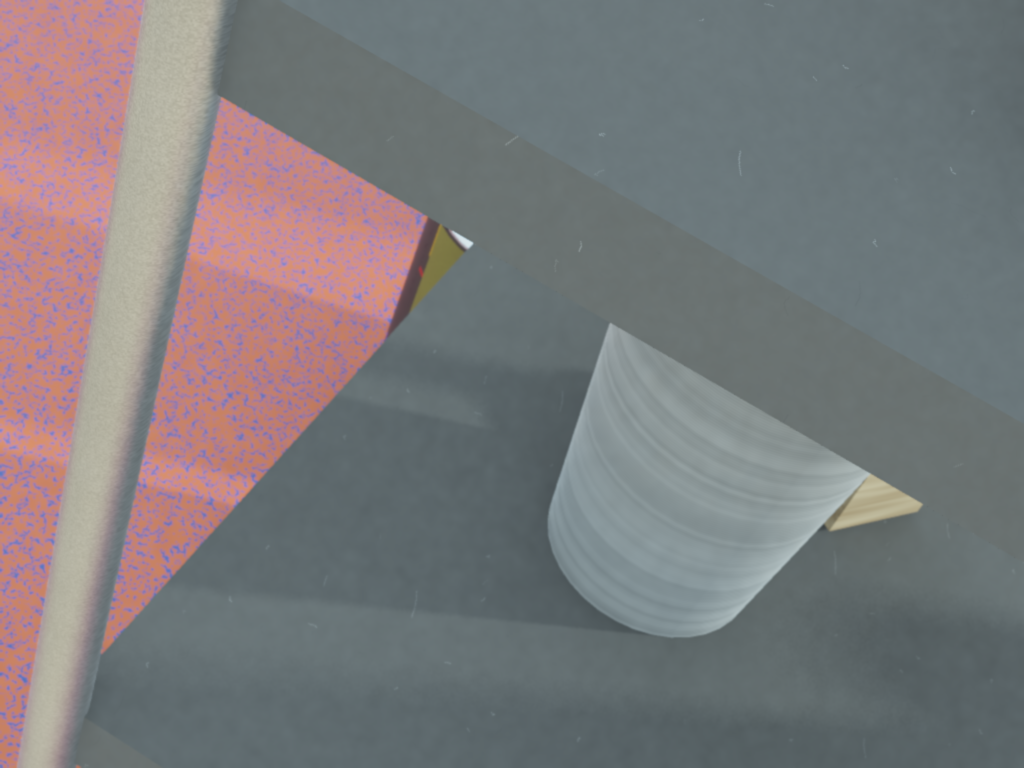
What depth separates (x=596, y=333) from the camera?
0.430 metres

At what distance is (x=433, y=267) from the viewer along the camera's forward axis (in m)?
0.562

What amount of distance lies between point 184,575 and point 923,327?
0.196 metres

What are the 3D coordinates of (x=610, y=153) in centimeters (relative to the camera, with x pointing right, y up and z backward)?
(1.2, 2.7, -19.3)

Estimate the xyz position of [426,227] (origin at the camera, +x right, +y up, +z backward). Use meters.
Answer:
(-0.030, 0.054, -0.568)

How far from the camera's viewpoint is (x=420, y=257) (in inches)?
22.52

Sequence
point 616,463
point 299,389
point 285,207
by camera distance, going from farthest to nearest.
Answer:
point 285,207 → point 299,389 → point 616,463

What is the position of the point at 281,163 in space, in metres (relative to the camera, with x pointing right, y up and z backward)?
(-0.103, 0.098, -0.729)

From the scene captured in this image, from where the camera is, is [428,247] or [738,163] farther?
[428,247]

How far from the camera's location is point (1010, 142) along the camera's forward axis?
8.76 inches

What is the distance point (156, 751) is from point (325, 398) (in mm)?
336

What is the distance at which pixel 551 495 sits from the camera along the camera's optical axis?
15.20 inches

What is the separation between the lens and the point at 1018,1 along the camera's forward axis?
25.2 centimetres

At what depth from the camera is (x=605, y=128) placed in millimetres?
197

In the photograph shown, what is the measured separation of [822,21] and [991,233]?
0.043m

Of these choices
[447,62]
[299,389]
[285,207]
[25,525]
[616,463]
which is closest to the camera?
[447,62]

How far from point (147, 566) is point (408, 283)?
135mm

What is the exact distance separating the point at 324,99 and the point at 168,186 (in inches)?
1.09

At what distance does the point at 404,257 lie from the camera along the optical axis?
2.333 ft

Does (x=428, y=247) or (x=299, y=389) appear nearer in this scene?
(x=428, y=247)

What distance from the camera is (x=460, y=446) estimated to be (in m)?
0.388

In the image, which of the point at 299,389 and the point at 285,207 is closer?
the point at 299,389

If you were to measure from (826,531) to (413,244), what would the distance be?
13.77 inches
